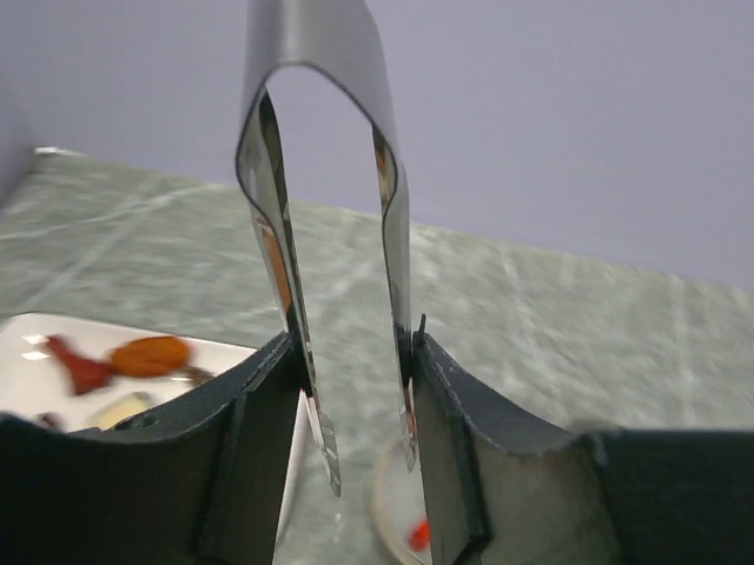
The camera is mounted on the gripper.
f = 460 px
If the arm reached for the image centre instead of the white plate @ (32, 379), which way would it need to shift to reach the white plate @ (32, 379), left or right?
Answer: Left.
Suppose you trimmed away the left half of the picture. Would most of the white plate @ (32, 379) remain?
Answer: No.
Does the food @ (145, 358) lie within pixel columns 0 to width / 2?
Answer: Yes.
